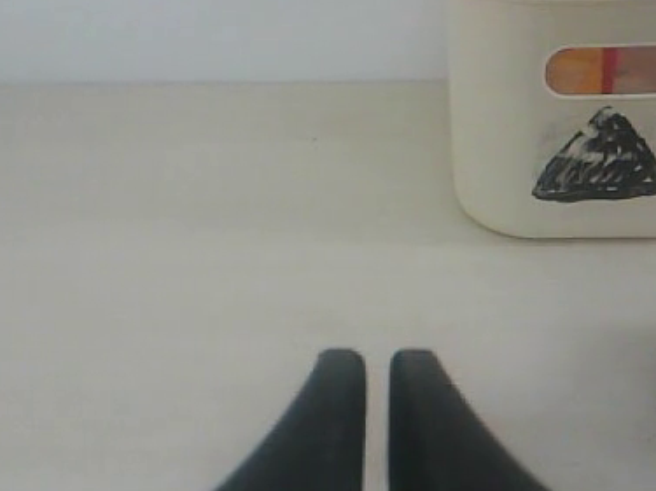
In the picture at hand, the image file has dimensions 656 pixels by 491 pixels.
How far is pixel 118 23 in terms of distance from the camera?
26.91 inches

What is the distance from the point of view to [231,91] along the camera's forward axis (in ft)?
2.271

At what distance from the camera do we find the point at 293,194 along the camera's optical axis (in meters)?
0.547

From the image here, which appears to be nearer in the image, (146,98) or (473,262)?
(473,262)

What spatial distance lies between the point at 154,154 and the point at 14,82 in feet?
0.628

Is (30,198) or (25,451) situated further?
(30,198)

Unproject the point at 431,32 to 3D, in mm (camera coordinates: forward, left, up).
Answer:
(660, -80, 166)

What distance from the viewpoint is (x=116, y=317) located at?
1.490 feet

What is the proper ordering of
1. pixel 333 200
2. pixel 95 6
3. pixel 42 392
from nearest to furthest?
pixel 42 392
pixel 333 200
pixel 95 6

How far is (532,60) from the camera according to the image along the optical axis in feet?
1.339

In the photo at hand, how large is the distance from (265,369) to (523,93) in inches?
7.28

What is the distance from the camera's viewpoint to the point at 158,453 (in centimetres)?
37.3

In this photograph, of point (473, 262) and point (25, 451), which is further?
point (473, 262)

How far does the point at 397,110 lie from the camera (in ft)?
2.098

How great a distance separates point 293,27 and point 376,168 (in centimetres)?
16.9

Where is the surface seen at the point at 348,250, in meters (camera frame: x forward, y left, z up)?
(0.487, -0.012, -0.003)

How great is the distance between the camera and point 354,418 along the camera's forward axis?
97mm

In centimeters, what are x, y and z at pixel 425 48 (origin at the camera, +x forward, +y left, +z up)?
(66.8, -7.7, 15.6)

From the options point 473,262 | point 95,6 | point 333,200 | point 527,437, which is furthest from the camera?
point 95,6

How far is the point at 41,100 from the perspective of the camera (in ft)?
2.300

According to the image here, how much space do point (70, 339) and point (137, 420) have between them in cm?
7.4

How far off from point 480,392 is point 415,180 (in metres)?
0.197

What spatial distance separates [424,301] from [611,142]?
0.414ft
